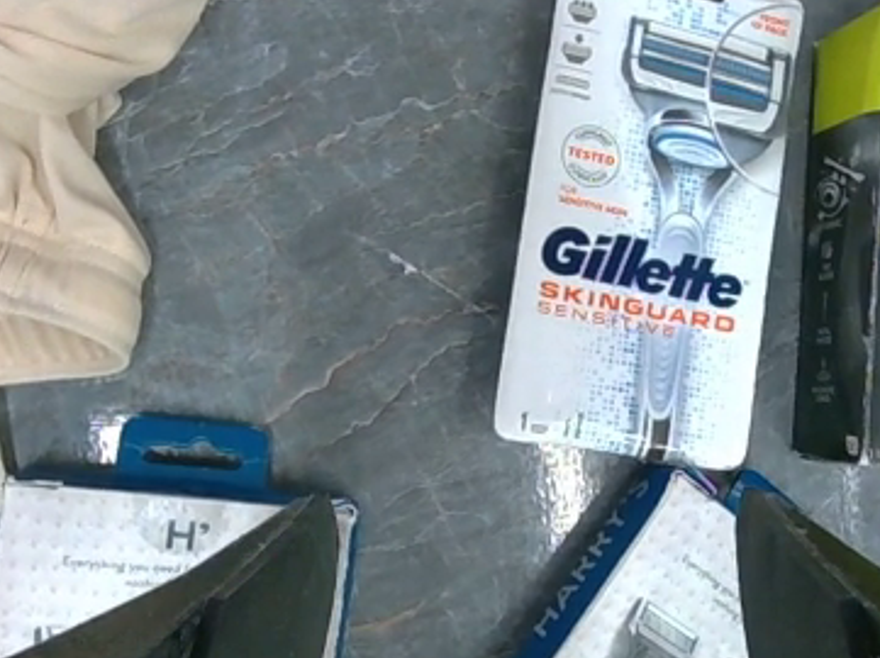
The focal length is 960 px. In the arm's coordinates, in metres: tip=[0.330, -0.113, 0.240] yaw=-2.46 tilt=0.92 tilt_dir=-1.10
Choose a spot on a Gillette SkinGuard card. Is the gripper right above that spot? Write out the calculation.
Gillette SkinGuard card: pixel (659, 154)
Where the gripper would land: (387, 450)
Error right in the image ≈ 0.104 m
Error up in the image ≈ 0.115 m
Image right, in the arm's axes = (cos(yaw), sin(yaw)) = (cos(-2.46), sin(-2.46)) = (-0.777, -0.630)
Image up, in the arm's axes = (-sin(yaw), cos(yaw)) = (0.630, -0.777)
Move = error right × image right + error up × image up = 0.104 × (-0.777, -0.630) + 0.115 × (0.630, -0.777) = (-0.008, -0.155) m
New position = tip + move = (0.330, -0.113) + (-0.008, -0.155) = (0.322, -0.268) m
Distance to move = √((-0.008)² + (-0.155)²) = 0.155 m
Lined up (within 0.02 m)? 0.155 ≥ 0.02, so no
